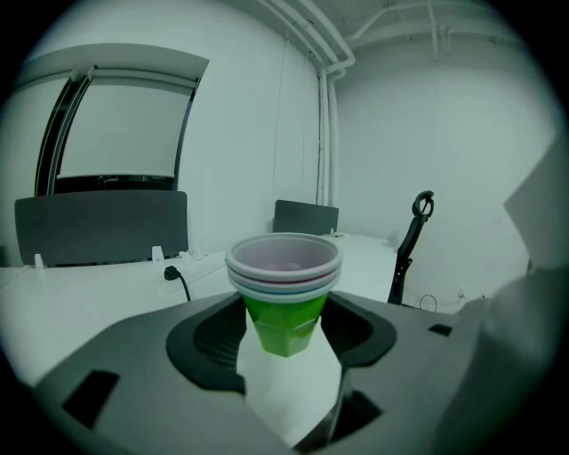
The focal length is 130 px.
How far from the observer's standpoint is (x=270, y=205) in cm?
84.8

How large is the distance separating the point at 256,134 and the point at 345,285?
0.867 metres

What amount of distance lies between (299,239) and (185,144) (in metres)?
0.671

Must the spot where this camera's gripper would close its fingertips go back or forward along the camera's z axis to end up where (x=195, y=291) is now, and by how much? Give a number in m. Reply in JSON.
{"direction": "forward", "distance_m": 0.162}

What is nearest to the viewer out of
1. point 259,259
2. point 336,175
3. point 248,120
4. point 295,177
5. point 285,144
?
point 259,259

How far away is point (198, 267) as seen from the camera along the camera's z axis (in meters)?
0.359

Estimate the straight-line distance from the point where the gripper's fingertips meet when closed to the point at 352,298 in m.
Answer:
0.051

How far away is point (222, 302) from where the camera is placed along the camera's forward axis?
2.58 inches

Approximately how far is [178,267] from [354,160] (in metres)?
1.611

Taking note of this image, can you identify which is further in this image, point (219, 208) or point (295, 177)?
point (295, 177)

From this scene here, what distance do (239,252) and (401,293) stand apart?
113.4 centimetres

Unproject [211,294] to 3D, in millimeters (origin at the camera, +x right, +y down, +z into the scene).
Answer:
(-172, 160, 273)

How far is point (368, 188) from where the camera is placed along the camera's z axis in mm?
1191

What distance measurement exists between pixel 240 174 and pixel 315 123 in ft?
3.245

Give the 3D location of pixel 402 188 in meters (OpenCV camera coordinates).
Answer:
(1.107, -0.355, 1.002)

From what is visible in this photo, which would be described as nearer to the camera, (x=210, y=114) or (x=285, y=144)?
(x=210, y=114)

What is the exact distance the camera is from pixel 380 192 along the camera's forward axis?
3.709ft

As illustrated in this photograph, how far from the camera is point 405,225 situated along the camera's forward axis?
1009 millimetres

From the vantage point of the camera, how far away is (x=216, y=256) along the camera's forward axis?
1.461 ft

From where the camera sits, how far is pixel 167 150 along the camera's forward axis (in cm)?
52.1

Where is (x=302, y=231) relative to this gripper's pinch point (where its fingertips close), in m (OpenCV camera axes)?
(0.118, -0.019, 0.812)

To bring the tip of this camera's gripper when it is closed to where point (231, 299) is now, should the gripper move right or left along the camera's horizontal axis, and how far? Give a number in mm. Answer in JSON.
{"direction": "left", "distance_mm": 39}

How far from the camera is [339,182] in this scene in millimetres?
1350

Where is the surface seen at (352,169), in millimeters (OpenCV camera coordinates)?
(712, -601, 1260)

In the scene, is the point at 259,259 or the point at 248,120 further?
the point at 248,120

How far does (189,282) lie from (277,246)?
34.1cm

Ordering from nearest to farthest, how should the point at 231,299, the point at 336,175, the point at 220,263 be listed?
1. the point at 231,299
2. the point at 220,263
3. the point at 336,175
